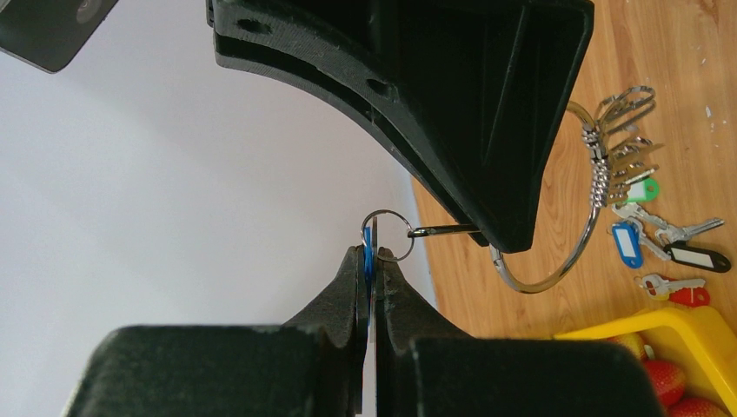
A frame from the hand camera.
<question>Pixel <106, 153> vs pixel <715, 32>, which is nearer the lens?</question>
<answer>Pixel <715, 32>.</answer>
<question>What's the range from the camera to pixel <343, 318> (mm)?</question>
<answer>81 mm.</answer>
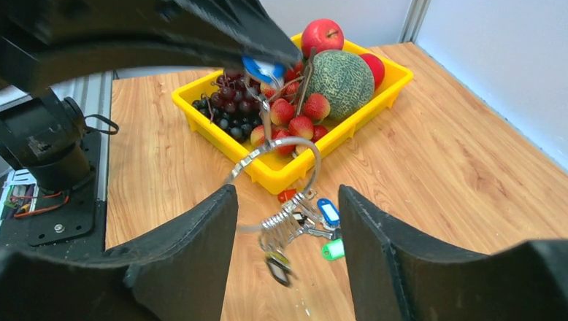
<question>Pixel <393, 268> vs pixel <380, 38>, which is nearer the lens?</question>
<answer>Pixel <393, 268>.</answer>
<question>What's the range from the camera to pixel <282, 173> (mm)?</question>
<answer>401 mm.</answer>
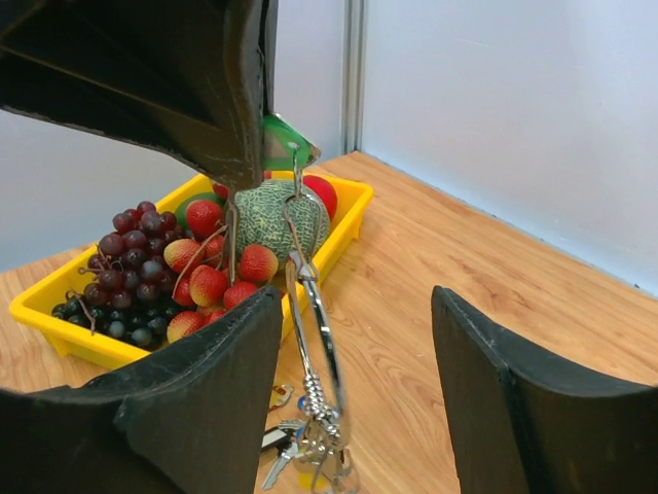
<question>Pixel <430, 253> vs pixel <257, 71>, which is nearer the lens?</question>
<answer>Pixel <257, 71>.</answer>
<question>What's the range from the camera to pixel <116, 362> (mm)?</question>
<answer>417 mm.</answer>
